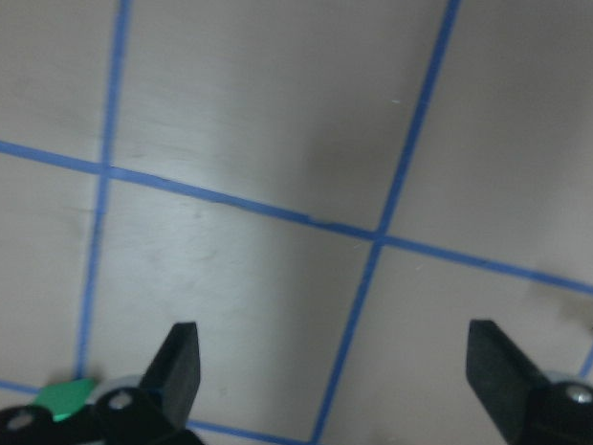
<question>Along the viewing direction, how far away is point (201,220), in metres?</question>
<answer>0.386</answer>
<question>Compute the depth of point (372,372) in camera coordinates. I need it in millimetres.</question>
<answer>437</answer>
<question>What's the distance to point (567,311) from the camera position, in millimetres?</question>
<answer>420</answer>
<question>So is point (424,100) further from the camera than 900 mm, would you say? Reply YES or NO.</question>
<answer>NO</answer>
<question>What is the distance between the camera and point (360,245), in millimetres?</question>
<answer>396</answer>
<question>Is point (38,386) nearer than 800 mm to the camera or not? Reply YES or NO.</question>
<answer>YES</answer>
